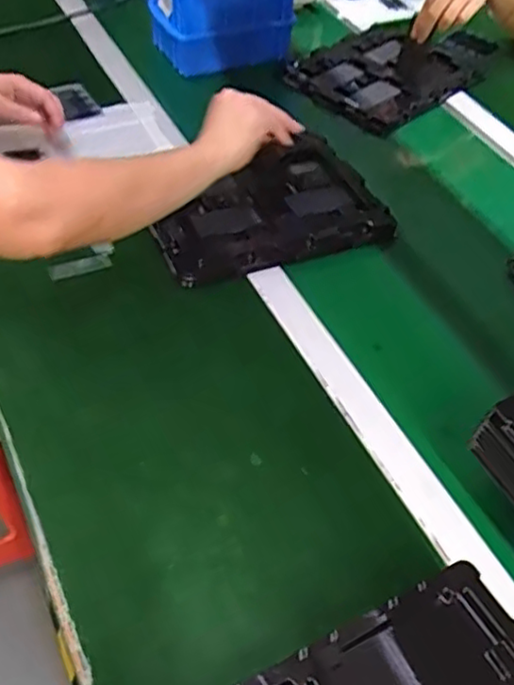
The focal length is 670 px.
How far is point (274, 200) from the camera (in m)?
0.75
